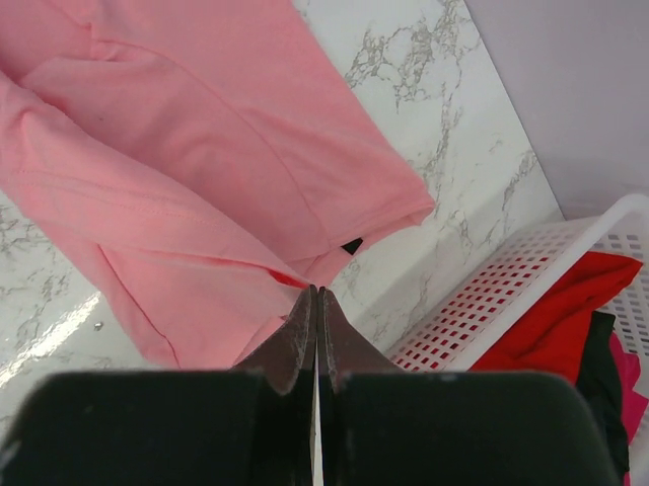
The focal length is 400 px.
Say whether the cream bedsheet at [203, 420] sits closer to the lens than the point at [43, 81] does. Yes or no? I can't answer that: there isn't a cream bedsheet in the photo.
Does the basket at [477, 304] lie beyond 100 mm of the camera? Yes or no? Yes
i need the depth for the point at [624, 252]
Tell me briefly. About 349 mm from the camera.
